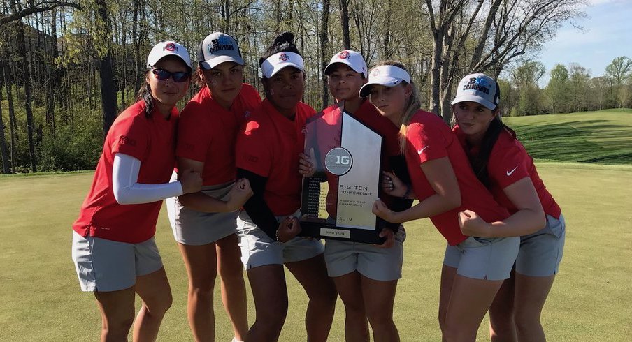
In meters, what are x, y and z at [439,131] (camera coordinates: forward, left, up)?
(2.29, -0.63, 0.20)

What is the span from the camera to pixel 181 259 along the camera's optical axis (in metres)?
4.78

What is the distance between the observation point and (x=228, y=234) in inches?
125

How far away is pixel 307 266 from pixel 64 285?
242cm

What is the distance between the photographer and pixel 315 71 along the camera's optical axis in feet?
91.6

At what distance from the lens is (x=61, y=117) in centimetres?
2342

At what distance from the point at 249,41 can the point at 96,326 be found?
25241mm

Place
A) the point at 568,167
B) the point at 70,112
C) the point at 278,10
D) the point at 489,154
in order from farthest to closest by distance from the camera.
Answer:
1. the point at 70,112
2. the point at 278,10
3. the point at 568,167
4. the point at 489,154

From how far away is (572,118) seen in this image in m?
48.6

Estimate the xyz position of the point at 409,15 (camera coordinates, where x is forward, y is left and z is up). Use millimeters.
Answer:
(25062, -5220, 8738)

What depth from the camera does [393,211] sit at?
2453mm

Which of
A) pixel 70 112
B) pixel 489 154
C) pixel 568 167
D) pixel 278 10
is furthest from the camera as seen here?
pixel 70 112

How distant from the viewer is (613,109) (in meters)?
59.4

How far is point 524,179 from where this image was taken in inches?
89.4

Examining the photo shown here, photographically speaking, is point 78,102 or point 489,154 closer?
point 489,154

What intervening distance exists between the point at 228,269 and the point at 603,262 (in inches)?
149

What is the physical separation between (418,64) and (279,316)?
33.9m

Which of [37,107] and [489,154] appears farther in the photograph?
[37,107]

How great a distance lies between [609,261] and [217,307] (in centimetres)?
389

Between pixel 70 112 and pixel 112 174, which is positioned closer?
pixel 112 174

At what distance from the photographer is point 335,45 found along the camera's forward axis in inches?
993

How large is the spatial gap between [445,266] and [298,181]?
1.02 m

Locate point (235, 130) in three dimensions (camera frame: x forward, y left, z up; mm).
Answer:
(2867, 512, 257)
